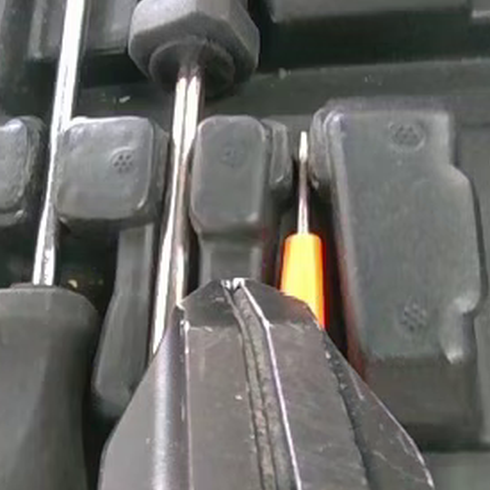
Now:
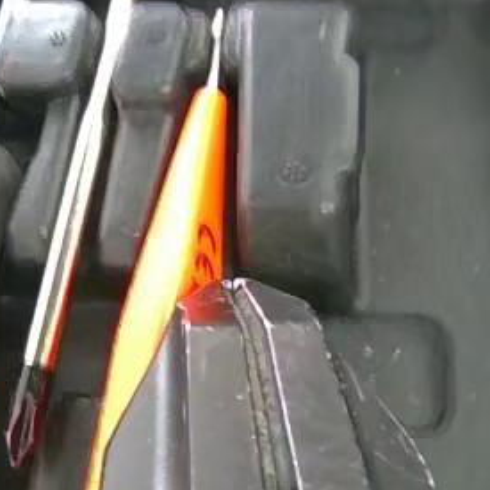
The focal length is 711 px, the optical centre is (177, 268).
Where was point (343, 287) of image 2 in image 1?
[469, 427]
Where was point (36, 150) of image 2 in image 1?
[114, 289]
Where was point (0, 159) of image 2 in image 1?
[76, 308]
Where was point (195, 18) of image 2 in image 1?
[275, 131]
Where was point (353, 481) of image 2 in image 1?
on the gripper
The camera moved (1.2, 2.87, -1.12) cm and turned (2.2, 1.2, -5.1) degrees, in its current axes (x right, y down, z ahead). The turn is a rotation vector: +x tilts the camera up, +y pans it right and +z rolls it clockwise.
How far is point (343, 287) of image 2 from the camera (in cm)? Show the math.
Same point in image 1: (469, 427)
Lens distortion: small
Without the rotation = (469, 427) rotated by (-2.2, -1.2, 5.1) degrees = (438, 479)
Disparity in y = 479 - 287 = 192 px
Pixels from centre = 479 - 268 = 211 px
Depth = (focal length * move down - pixels from centre * move ahead) / disparity = (711 * 2.87 - 211 * (-1.12)) / 192 = (2040.57 - (-236.32)) / 192 = 2276.89 / 192 = 11.9 cm
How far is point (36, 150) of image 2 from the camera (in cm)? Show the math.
Same point in image 1: (114, 289)
Lens distortion: small
Without the rotation = (114, 289) rotated by (-2.2, -1.2, 5.1) degrees = (96, 310)
Disparity in y = 310 - 150 = 160 px
Pixels from centre = 310 - 268 = 42 px
Depth = (focal length * move down - pixels from centre * move ahead) / disparity = (711 * 2.87 - 42 * (-1.12)) / 160 = (2040.57 - (-47.04)) / 160 = 2087.61 / 160 = 13.0 cm
